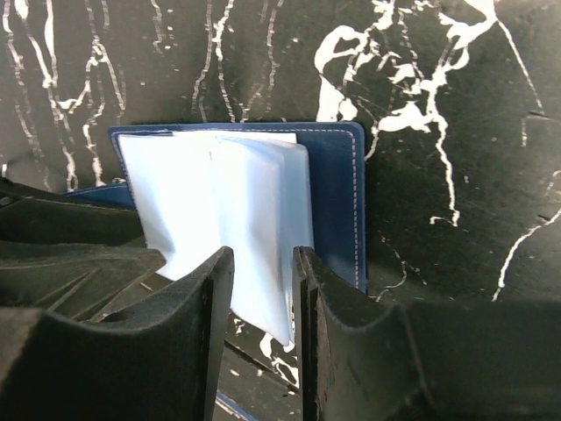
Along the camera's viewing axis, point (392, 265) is 6.3 inches out.
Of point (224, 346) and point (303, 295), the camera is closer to point (303, 295).
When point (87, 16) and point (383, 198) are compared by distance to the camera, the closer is point (383, 198).
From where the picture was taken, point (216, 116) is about 7.0 inches away.
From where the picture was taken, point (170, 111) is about 7.5 inches away.
